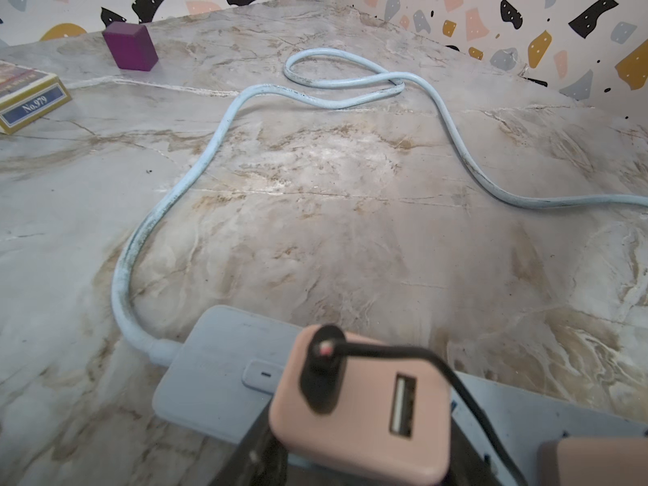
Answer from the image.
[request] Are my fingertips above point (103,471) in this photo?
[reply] yes
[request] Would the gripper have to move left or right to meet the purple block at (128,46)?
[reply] left
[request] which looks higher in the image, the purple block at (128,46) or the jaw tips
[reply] the purple block at (128,46)
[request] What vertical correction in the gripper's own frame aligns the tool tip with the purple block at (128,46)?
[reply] up 13.5 centimetres
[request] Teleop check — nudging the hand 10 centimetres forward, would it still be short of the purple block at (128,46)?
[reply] yes
